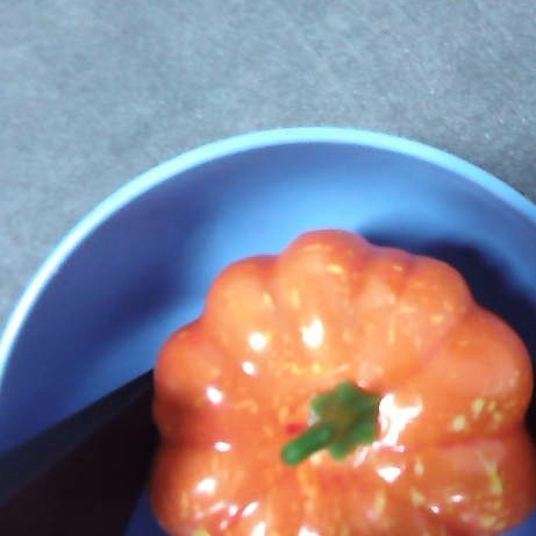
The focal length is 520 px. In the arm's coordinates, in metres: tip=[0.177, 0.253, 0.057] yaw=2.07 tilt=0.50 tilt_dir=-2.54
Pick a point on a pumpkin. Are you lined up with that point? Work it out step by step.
Pumpkin: at (345, 415)
Going straight down, the gripper lands at: (348, 381)
Gap right in the picture ≈ 0.001 m
Gap up in the picture ≈ -0.002 m
Picture right, in the arm's axes = (cos(yaw), sin(yaw)) = (cos(2.07), sin(2.07)) = (-0.479, 0.878)
Picture up, in the arm's axes = (-sin(yaw), cos(yaw)) = (-0.878, -0.479)
Move = gap right · picture right + gap up · picture up = 0.001 · (-0.479, 0.878) + (-0.002) · (-0.878, -0.479) = (0.001, 0.002) m
New position = tip + move = (0.177, 0.253) + (0.001, 0.002) = (0.178, 0.255) m
Length of the move = √(0.001² + 0.002²) = 0.002 m
Lined up (within 0.02 m)? 0.002 < 0.02, so yes
